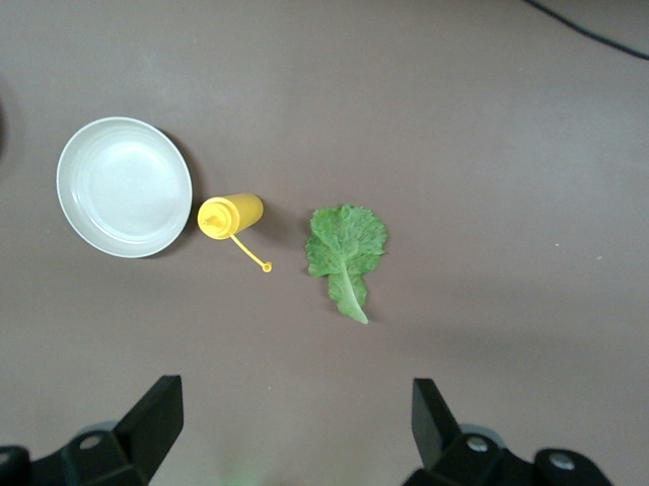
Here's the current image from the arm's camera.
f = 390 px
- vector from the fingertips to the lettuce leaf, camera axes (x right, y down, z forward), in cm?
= (4.1, -6.9, 40.1)
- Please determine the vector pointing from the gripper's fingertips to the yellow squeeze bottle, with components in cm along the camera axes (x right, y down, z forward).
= (-10.2, -9.3, 27.5)
